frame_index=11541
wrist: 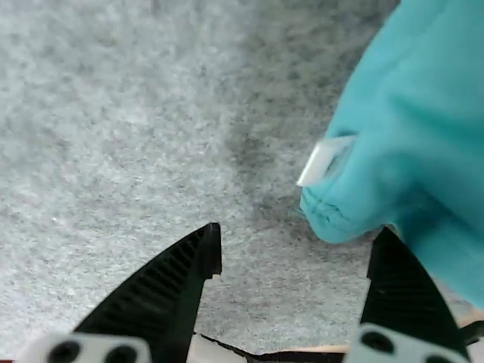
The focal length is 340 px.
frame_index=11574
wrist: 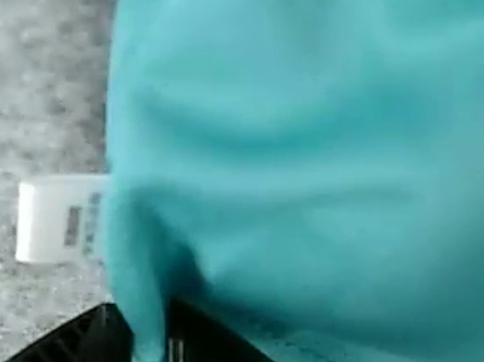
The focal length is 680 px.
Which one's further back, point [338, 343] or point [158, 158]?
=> Point [338, 343] is further away.
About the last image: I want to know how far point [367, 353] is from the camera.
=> Somewhere near 14.3 centimeters.
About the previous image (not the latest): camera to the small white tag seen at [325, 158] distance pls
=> I'd say 11.6 centimeters.
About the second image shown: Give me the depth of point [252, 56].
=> Roughly 10.7 centimeters.
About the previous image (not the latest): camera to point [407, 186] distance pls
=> It's roughly 12.3 centimeters from the lens.
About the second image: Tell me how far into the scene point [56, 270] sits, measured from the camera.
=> Approximately 12.1 centimeters.
